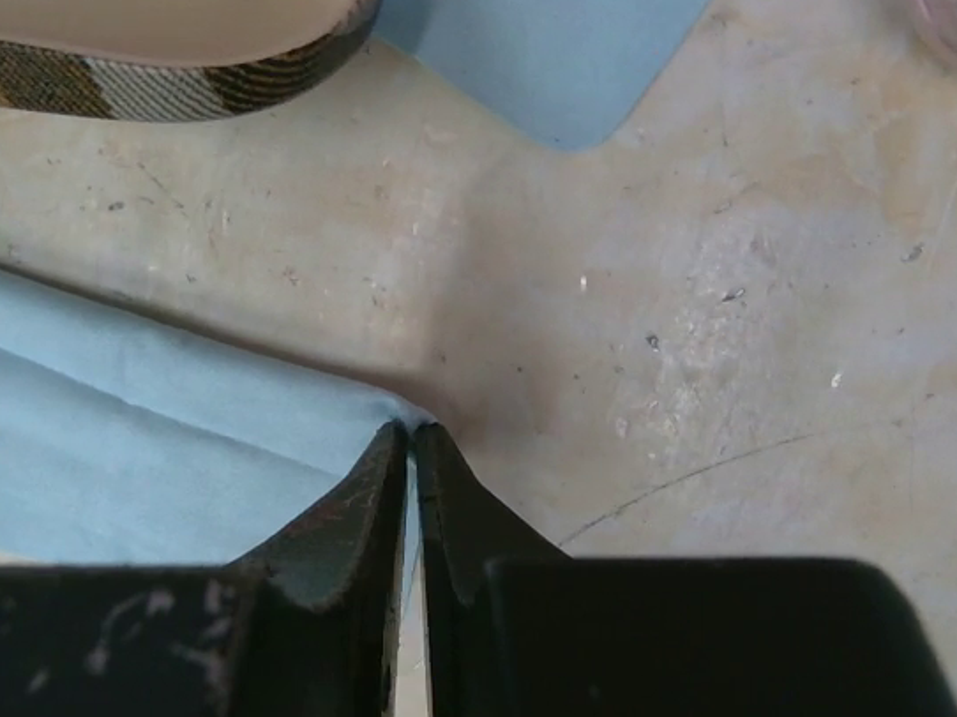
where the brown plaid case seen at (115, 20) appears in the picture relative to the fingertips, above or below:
above
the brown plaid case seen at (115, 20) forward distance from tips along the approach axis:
6.0 centimetres
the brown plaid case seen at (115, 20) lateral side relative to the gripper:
left
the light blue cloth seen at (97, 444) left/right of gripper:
left
